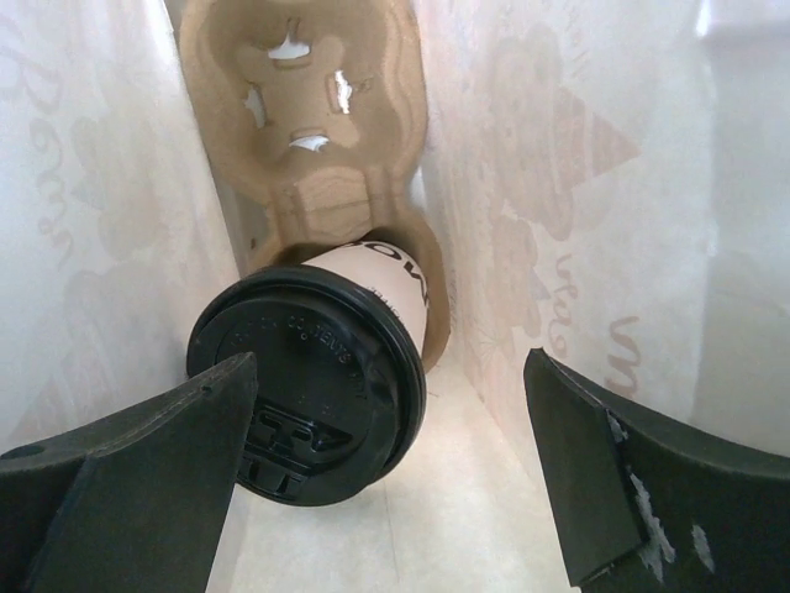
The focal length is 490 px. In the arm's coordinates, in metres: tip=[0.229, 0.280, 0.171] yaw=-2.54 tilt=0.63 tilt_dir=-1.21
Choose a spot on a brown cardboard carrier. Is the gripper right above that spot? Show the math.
Brown cardboard carrier: pixel (303, 148)
Going straight down, the gripper lands at: (389, 360)
Gap right in the picture ≈ -0.026 m
Gap up in the picture ≈ 0.069 m
Picture right, in the arm's axes = (cos(yaw), sin(yaw)) = (cos(-2.54), sin(-2.54)) = (-0.824, -0.566)
Picture up, in the arm's axes = (-sin(yaw), cos(yaw)) = (0.566, -0.824)
Move = gap right × picture right + gap up × picture up = -0.026 × (-0.824, -0.566) + 0.069 × (0.566, -0.824) = (0.060, -0.042) m
New position = tip + move = (0.229, 0.280) + (0.060, -0.042) = (0.289, 0.238) m
Distance to move = √(0.060² + (-0.042)²) = 0.073 m
Lined up (within 0.02 m)? 0.073 ≥ 0.02, so no
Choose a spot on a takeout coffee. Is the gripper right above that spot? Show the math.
Takeout coffee: pixel (309, 402)
Going straight down, the gripper lands at: (389, 360)
Gap right in the picture ≈ -0.026 m
Gap up in the picture ≈ -0.016 m
Picture right, in the arm's axes = (cos(yaw), sin(yaw)) = (cos(-2.54), sin(-2.54)) = (-0.824, -0.566)
Picture up, in the arm's axes = (-sin(yaw), cos(yaw)) = (0.566, -0.824)
Move = gap right × picture right + gap up × picture up = -0.026 × (-0.824, -0.566) + (-0.016) × (0.566, -0.824) = (0.012, 0.028) m
New position = tip + move = (0.229, 0.280) + (0.012, 0.028) = (0.241, 0.308) m
Distance to move = √(0.012² + 0.028²) = 0.030 m
Lined up (within 0.02 m)? 0.030 ≥ 0.02, so no
